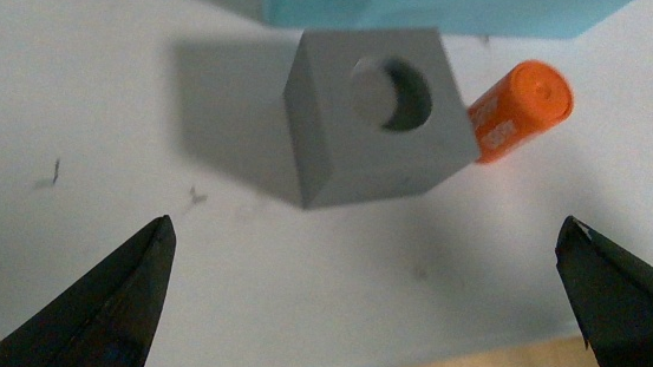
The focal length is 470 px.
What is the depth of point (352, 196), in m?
0.305
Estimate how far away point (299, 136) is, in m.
0.313
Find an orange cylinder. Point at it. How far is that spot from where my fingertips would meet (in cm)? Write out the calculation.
Where the fingertips would meet: at (355, 221), depth ≈ 10.2 cm
Orange cylinder: at (530, 100), depth ≈ 29.7 cm
Forward = object depth - fingertip depth = 29.7 - 10.2 = 19.5 cm
Right of the fingertips ≈ 12.8 cm
Down from the fingertips ≈ -3.5 cm
Total distance = √(forward² + right² + down²) = √(19.5² + 12.8² + (-3.5)²) = 23.6 cm
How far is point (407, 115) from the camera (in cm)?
28.9
